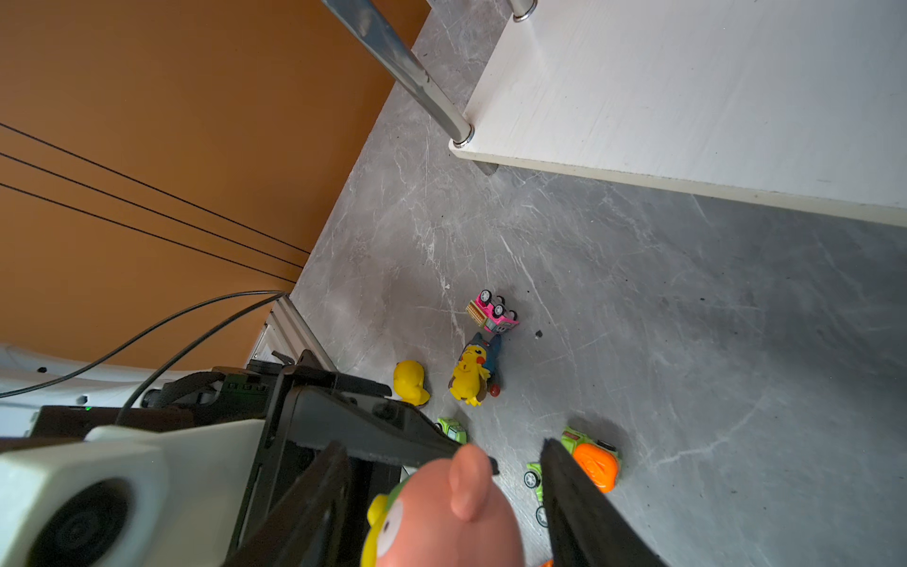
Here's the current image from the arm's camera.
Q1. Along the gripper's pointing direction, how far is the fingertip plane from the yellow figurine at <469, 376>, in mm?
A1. 169 mm

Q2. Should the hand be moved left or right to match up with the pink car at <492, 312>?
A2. right

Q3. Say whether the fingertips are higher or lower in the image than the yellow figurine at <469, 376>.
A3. lower

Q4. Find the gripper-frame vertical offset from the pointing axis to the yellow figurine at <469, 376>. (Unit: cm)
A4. down by 13.1 cm

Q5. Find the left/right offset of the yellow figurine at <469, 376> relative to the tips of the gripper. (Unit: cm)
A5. right by 2.8 cm

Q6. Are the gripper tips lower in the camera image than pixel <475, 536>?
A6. no

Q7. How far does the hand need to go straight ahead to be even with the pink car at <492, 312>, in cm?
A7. 21.3 cm

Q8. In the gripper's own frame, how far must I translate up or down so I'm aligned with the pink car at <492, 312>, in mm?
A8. down by 93 mm

